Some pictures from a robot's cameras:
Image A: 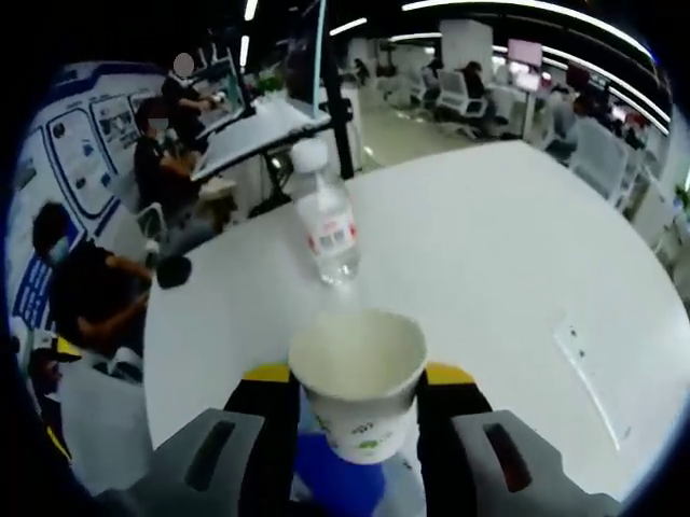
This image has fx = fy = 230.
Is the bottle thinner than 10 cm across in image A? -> yes
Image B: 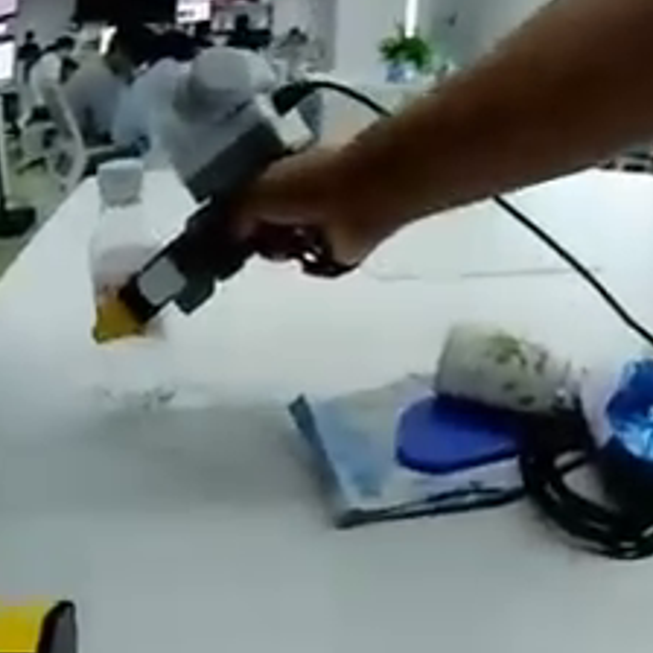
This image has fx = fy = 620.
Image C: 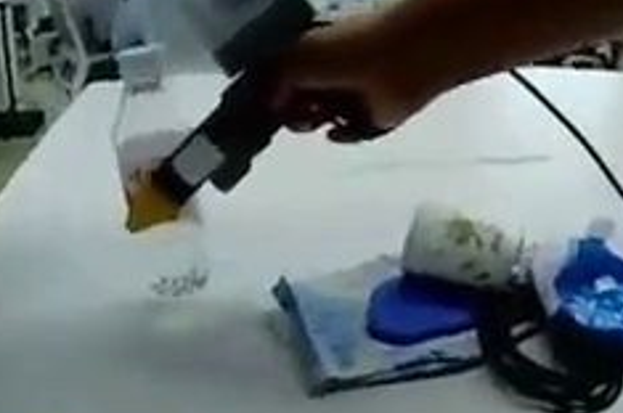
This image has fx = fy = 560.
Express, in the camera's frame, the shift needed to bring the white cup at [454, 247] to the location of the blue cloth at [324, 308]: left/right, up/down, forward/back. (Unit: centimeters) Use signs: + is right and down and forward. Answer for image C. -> (-9.5, 4.5, -0.1)
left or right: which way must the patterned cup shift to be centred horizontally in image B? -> left
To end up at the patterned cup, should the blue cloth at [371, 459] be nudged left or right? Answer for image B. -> right
